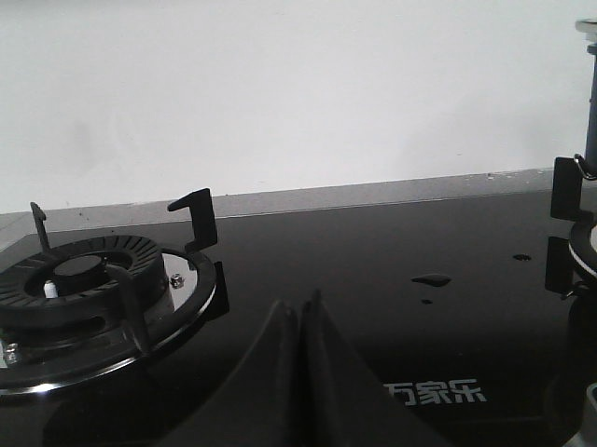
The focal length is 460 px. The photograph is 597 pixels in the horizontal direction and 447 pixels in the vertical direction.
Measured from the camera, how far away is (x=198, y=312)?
31.5 cm

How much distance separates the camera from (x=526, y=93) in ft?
1.74

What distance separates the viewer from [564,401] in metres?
0.21

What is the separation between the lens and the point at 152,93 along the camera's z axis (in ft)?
1.75

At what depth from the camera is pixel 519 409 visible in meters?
0.21

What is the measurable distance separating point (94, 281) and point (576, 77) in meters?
0.53

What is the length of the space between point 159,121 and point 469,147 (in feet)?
1.21

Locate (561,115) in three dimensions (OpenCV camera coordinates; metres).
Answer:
(0.302, -0.104, 0.535)

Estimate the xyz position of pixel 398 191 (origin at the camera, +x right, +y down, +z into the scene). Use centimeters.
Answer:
(11.4, -1.6, 52.7)

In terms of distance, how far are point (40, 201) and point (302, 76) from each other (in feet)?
1.19

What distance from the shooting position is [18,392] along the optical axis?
259 mm

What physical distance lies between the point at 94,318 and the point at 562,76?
0.53 metres

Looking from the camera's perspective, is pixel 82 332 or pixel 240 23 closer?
pixel 82 332

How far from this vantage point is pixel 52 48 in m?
0.52

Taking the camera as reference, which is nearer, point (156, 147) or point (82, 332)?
point (82, 332)

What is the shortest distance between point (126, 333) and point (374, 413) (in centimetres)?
26.1

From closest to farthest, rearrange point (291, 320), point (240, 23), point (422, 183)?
point (291, 320) < point (240, 23) < point (422, 183)

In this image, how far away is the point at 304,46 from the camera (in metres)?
0.52

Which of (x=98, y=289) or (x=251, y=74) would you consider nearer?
(x=98, y=289)

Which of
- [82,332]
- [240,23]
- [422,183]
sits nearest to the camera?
[82,332]

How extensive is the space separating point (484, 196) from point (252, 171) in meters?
0.27

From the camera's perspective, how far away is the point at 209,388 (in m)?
0.25

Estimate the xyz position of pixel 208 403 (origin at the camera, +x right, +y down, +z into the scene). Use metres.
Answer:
(-0.013, 0.028, 0.065)
